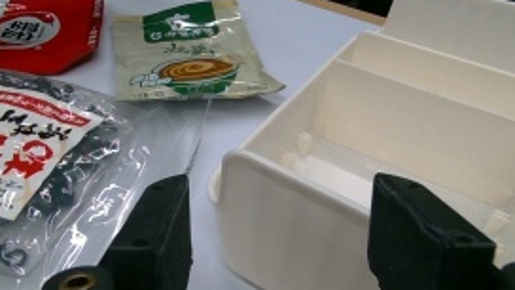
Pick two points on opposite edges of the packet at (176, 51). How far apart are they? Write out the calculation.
True span ≈ 13.0 cm
Opposite edges: (113, 56), (253, 46)
Apparent span = sqrt((253 - 113)^2 + (56 - 46)^2) = 140 px
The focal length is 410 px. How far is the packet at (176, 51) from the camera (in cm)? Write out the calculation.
Distance from the camera = focal length * true span / apparent span = 410 * 13.0 / 140 = 38.1 cm
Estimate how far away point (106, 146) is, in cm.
26.8
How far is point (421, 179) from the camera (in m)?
0.270
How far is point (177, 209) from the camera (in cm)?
8.6
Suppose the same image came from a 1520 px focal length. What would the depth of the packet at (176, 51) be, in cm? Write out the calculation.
Distance from the camera = focal length * true span / apparent span = 1520 * 13.0 / 140 = 141.1 cm
